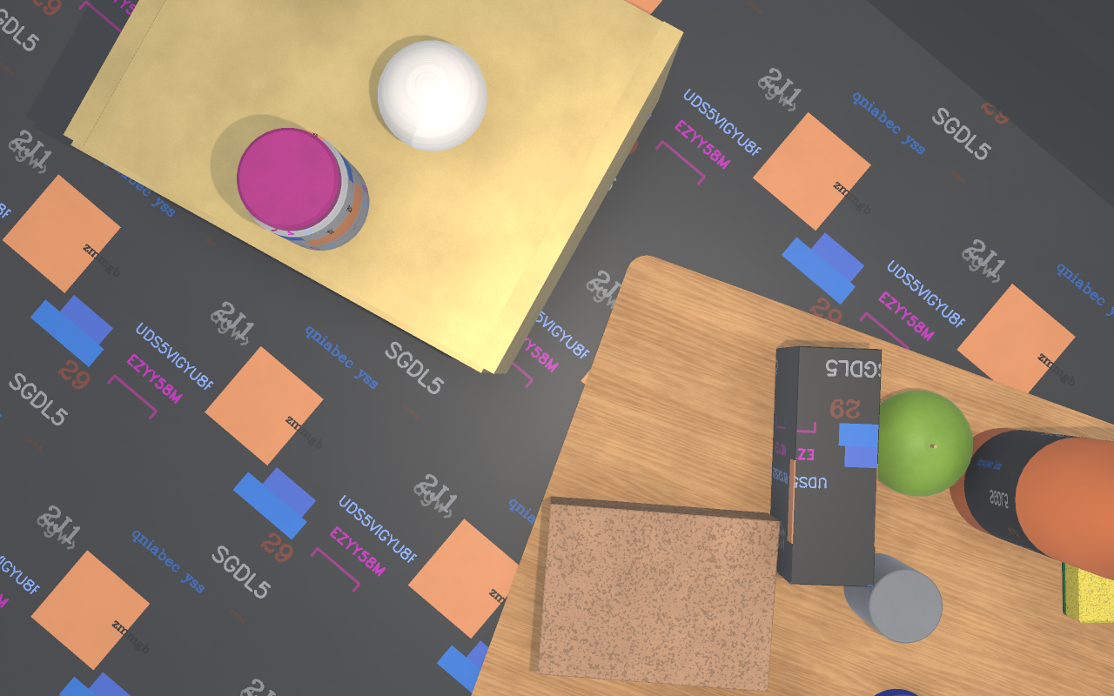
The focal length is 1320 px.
[request] How far is the box at 659,594 from me, looking through this camera? A rough figure will do.
[reply] Approximately 1005mm
[request] Measure the box at 659,594 to the jar at 302,189, straight line. A rough figure will do.
[reply] Approximately 440mm
[request] Is it the case that the ball at 432,96 is closer to the camera than the cylinder at 897,601?
[reply] Yes
[request] What's the distance from my viewpoint to the surface at 156,204? A rough figure will do.
[reply] Approximately 1076mm
[request] Give me the depth of the jar at 302,189. A rough figure will do.
[reply] Approximately 747mm
